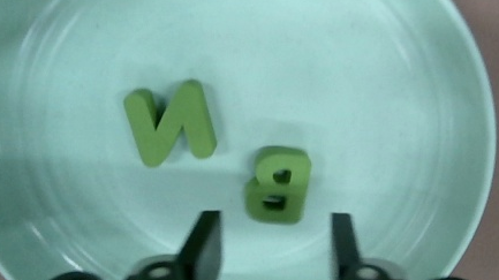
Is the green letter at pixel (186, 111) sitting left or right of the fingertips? left
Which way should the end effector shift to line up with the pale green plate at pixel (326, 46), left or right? right
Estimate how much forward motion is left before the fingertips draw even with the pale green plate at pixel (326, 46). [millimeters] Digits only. 13
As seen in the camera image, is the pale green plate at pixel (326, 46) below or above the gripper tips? above
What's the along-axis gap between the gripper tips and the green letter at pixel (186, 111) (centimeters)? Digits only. 0.8
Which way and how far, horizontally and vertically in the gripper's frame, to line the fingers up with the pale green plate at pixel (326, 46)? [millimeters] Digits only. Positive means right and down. (19, -74)
